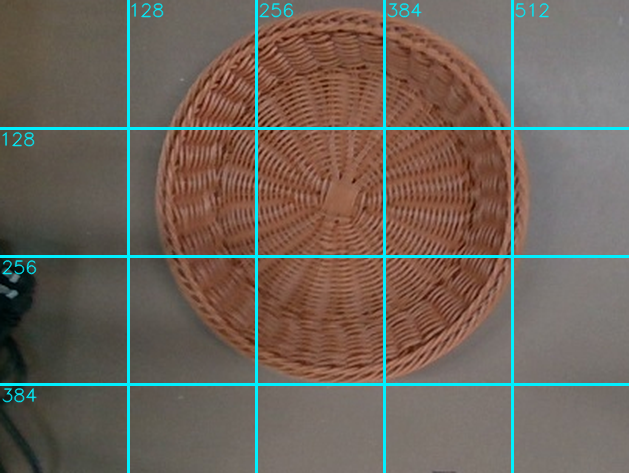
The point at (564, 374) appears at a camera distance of 522 millimeters.
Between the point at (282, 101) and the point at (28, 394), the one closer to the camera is the point at (282, 101).
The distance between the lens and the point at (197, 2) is 519 millimeters.
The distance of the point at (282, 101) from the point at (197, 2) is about 115 millimeters.
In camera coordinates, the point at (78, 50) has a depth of 537 millimeters.
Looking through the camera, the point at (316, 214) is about 516 millimeters away.
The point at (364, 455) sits 552 millimeters from the camera.
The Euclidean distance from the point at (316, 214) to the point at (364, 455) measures 228 millimeters.
